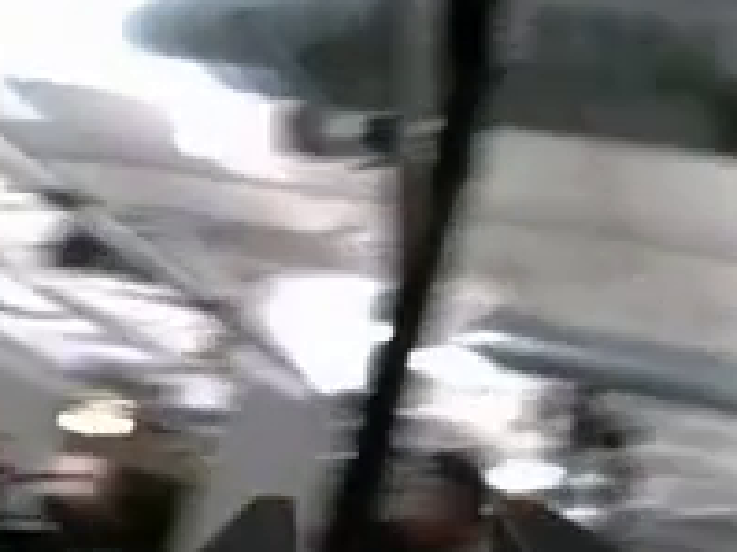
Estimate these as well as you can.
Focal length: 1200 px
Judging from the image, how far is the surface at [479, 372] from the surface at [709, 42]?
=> 217.2 cm
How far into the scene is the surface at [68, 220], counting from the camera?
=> 440.2 cm
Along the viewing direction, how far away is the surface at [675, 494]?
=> 453.7 cm
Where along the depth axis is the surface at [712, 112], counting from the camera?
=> 277.3 cm
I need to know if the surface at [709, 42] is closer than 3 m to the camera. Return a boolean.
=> true
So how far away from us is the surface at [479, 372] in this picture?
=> 449.0 cm
